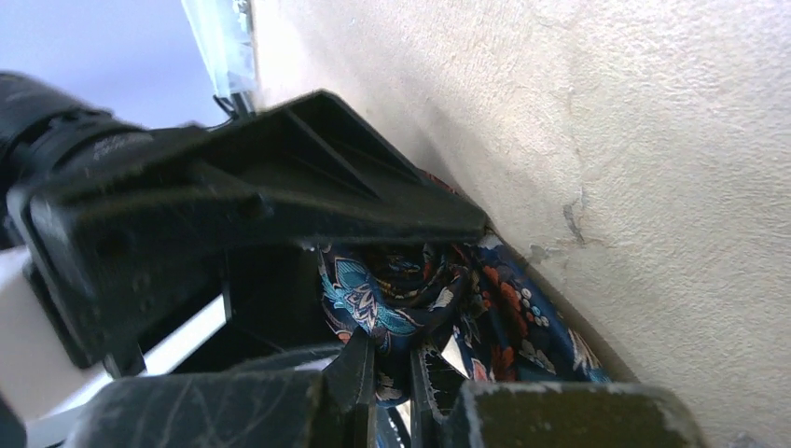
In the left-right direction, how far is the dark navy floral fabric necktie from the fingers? 1.2 cm right
